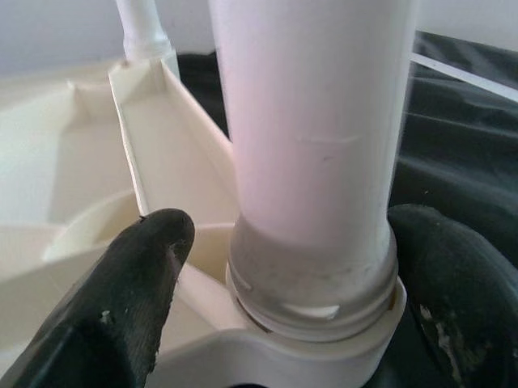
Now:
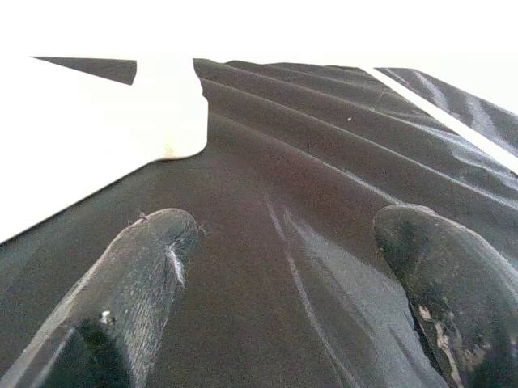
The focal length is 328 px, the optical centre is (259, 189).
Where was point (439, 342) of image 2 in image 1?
on the gripper
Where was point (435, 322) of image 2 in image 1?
on the gripper
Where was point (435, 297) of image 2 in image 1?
on the gripper
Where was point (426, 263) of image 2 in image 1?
on the gripper
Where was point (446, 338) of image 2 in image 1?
on the gripper
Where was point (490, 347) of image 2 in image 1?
on the gripper
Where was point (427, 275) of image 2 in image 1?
on the gripper
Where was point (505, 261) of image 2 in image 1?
on the gripper
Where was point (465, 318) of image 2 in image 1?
on the gripper
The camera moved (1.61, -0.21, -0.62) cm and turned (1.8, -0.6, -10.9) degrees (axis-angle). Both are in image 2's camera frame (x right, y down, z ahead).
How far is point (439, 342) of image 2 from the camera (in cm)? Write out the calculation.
Match in image 1: it moves with the camera, so can't triangulate
Depth by eye ~ 6.9 cm
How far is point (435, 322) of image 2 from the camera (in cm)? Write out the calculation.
Match in image 1: it moves with the camera, so can't triangulate
Depth by eye ~ 7.0 cm
